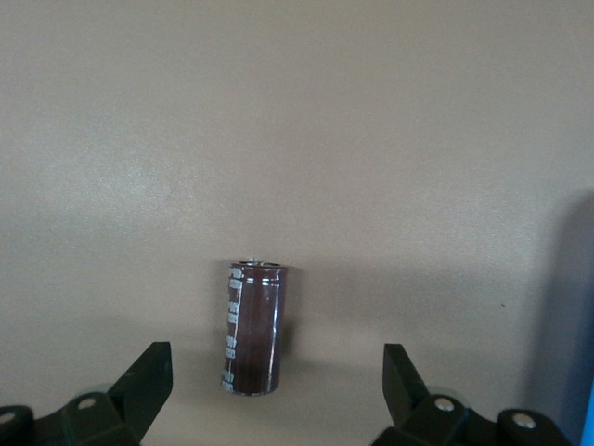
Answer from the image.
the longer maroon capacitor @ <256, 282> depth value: 0.170 m
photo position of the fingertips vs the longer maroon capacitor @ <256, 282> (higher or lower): lower
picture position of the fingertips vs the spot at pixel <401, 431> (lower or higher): higher
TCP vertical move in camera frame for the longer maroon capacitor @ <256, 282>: up
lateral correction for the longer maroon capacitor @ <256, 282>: 0.010 m to the left
